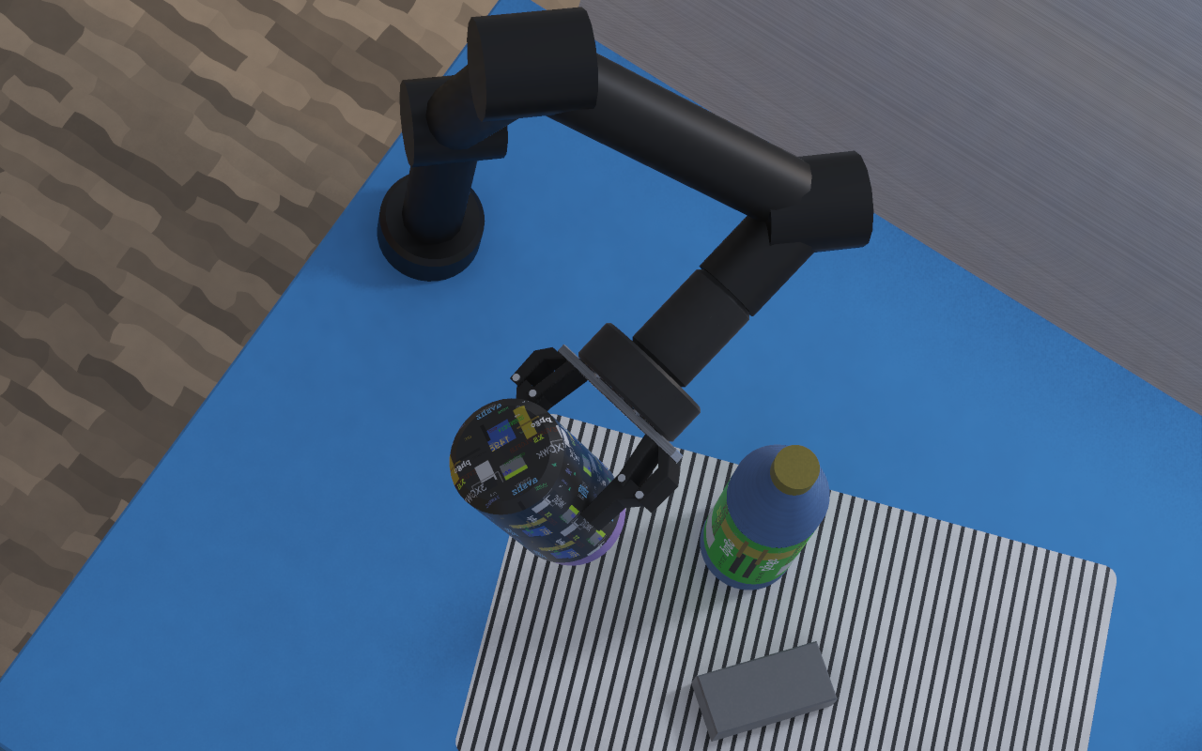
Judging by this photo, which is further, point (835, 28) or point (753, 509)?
point (835, 28)

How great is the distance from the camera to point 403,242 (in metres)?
1.948

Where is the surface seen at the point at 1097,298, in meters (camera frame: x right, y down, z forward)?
(0.429, -0.067, 2.411)

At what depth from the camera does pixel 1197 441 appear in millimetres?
2020

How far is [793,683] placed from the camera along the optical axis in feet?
6.203

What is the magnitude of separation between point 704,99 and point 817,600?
698 mm

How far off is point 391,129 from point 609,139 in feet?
5.033

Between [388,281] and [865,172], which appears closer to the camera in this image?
[865,172]

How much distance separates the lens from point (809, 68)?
2362mm

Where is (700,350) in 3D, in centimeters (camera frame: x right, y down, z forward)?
(5.7, -1.4, 161.1)

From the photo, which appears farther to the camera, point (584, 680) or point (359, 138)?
point (359, 138)

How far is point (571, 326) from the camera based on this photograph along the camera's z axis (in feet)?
6.504

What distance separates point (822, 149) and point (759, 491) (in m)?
0.715

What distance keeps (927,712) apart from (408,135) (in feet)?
1.749

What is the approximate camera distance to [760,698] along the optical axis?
1884 millimetres

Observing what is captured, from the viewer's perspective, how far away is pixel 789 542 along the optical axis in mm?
1829

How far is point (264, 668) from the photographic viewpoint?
1.865 metres
